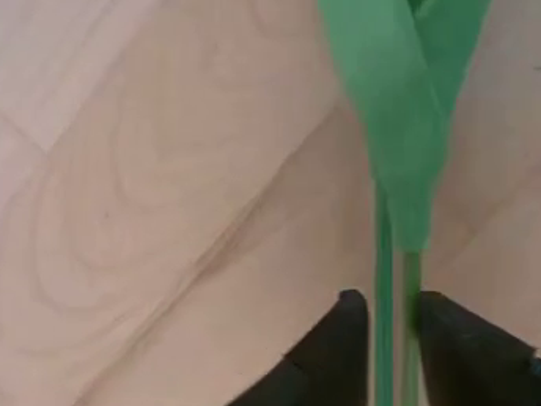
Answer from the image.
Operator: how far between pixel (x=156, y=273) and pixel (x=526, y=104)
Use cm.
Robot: 9.9 centimetres.
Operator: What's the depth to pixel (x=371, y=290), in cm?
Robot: 12.3 centimetres.
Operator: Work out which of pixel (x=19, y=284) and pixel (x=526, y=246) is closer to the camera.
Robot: Pixel (x=526, y=246).
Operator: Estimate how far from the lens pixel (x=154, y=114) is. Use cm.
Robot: 13.0 centimetres.
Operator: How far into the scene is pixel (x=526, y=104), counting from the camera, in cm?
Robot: 11.2 centimetres.
